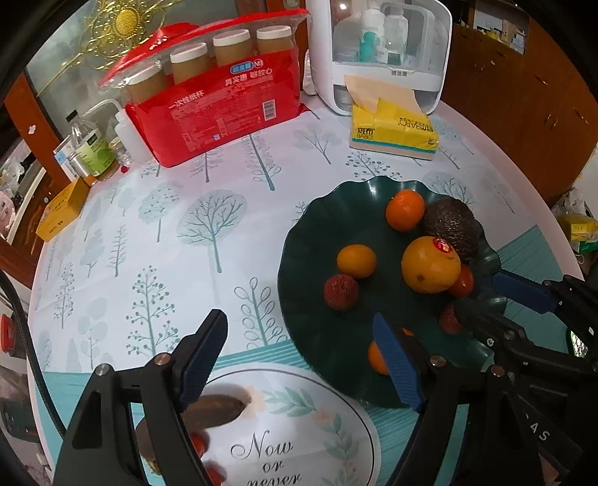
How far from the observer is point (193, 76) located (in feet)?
0.74

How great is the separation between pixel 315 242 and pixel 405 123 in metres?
0.23

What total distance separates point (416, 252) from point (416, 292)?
50 millimetres

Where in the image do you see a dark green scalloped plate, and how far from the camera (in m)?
(325, 351), 0.174 m

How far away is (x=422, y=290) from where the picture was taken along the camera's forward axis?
17.4 cm

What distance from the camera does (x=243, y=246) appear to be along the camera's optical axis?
250 millimetres

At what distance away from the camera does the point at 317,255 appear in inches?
8.78

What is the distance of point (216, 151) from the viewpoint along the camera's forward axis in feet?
1.14

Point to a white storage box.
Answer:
[381, 52]

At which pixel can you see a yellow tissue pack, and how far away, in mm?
(392, 127), 268 mm

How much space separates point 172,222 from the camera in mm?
278

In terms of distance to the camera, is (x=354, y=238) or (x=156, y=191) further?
(x=156, y=191)

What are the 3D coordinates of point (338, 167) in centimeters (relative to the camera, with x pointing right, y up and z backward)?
(5.7, 11.8, -29.9)

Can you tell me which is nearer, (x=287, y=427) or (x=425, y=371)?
(x=425, y=371)

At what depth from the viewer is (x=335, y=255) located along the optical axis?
22.8 centimetres

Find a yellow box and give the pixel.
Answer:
[61, 209]

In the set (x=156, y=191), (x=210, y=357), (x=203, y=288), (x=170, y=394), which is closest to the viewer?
(x=170, y=394)

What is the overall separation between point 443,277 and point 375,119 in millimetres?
235

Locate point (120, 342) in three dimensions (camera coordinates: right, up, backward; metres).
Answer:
(-0.214, -0.108, -0.201)

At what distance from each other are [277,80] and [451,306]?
383mm

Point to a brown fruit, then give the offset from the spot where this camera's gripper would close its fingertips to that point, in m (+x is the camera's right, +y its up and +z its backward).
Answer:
(220, 407), offset (-0.063, -0.091, -0.019)

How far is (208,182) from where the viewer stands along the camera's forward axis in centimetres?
30.9
